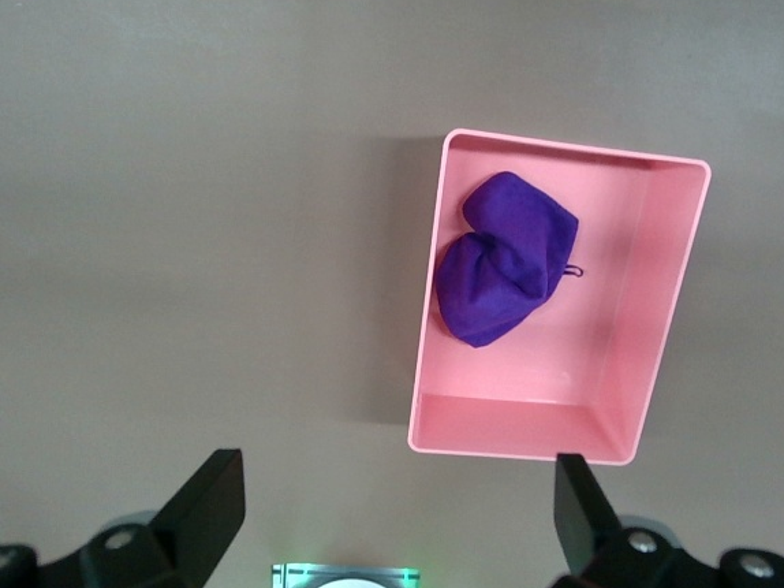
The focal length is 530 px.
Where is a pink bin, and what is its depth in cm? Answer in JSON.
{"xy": [566, 382], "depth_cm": 63.6}
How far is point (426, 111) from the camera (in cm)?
53.7
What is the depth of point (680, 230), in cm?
50.1
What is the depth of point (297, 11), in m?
0.503
